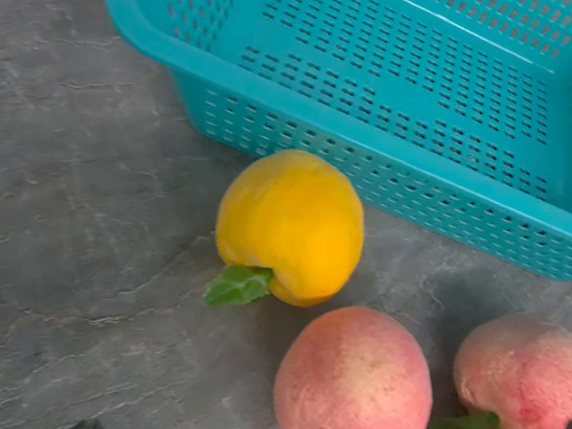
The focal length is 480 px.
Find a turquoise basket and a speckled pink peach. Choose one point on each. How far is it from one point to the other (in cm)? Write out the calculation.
Turquoise basket: pixel (380, 15), depth ≈ 40.1 cm
Speckled pink peach: pixel (352, 384), depth ≈ 19.7 cm
Offset in the image plane ≈ 20.8 cm
Depth offset = 40.1 - 19.7 = 20.4 cm
Total distance = √(offset in the image plane² + depth offset²) = √(20.8² + 20.4²) = 29.1 cm
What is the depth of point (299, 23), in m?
0.369
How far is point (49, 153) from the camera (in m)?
0.271
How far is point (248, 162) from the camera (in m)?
0.306
